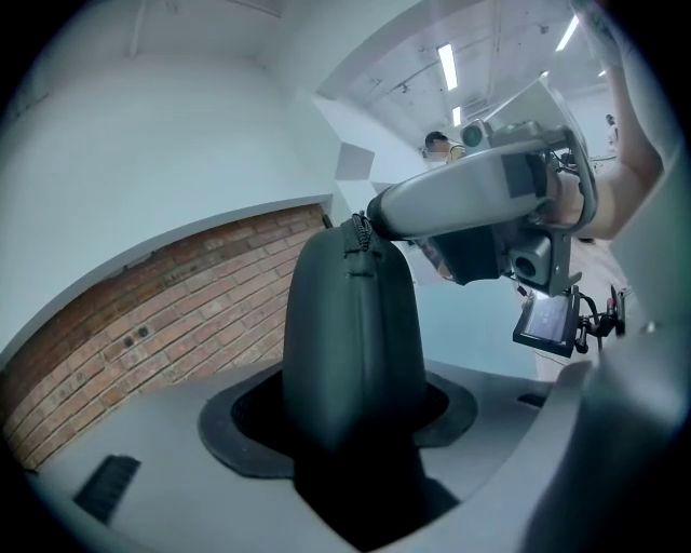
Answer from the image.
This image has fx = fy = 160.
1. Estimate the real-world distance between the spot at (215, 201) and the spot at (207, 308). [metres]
0.403 metres
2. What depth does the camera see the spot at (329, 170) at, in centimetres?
87.9 centimetres
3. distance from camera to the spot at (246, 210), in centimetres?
58.1 centimetres
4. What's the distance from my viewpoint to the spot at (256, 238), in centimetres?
70.2 centimetres
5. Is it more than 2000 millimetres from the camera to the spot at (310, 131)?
no
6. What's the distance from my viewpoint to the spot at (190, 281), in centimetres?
48.5 centimetres
